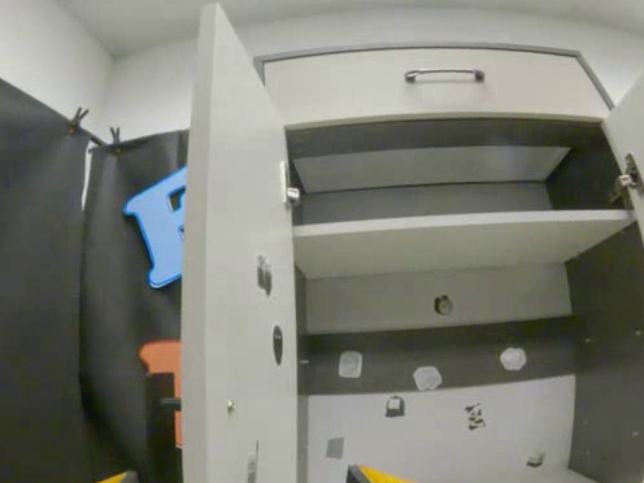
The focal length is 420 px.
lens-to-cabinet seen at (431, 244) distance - 540 mm
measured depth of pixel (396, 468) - 574 mm
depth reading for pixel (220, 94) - 260 mm
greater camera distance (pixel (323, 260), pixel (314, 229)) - pixel (323, 260)
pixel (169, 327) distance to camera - 898 mm
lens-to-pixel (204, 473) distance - 158 mm
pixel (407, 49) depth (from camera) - 559 mm
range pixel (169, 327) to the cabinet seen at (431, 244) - 654 mm
